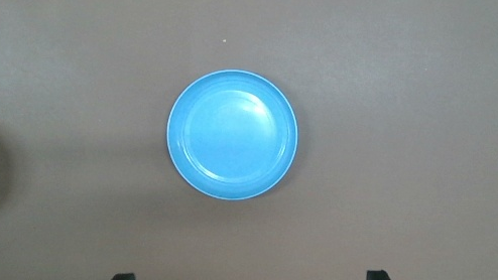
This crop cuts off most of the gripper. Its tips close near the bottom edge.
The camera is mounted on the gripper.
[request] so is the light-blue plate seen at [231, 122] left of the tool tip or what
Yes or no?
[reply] yes
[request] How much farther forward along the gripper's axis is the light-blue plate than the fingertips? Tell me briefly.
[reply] About 17.4 inches, forward only.
